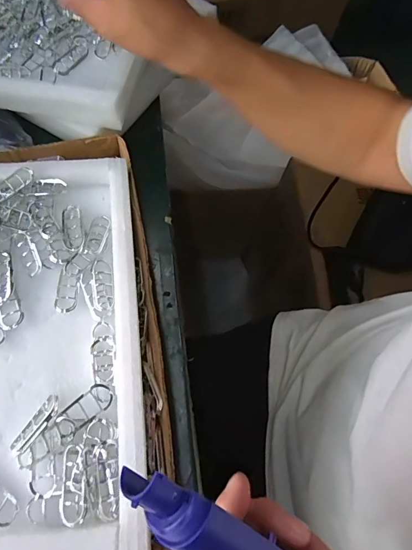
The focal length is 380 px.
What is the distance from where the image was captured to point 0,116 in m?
0.442

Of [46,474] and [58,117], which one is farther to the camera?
[58,117]

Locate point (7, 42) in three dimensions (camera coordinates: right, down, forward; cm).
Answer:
(-25.0, -29.4, 42.0)

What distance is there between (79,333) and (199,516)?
0.207m

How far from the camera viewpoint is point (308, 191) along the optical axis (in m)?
0.710

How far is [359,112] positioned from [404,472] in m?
0.305

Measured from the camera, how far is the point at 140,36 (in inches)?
12.08

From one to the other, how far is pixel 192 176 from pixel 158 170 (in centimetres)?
39.8

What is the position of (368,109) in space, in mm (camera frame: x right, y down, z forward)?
(152, -161, 377)

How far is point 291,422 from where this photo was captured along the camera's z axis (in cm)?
47.5

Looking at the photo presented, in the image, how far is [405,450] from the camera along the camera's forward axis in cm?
31.8

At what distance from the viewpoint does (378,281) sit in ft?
2.181

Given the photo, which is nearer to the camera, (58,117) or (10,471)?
(10,471)

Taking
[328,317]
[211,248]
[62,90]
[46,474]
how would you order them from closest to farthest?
[46,474] → [62,90] → [328,317] → [211,248]

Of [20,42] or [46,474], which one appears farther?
[20,42]

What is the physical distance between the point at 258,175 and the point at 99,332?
62.0cm

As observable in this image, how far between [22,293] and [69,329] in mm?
60

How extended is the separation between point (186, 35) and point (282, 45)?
87.4cm

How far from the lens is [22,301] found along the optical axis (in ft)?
1.129

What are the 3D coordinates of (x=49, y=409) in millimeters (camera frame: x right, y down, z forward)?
(-128, 107, 301)

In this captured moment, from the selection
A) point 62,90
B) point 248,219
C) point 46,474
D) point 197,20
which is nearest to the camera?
point 46,474

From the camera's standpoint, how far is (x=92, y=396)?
0.315 m

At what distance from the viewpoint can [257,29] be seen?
143.9 centimetres
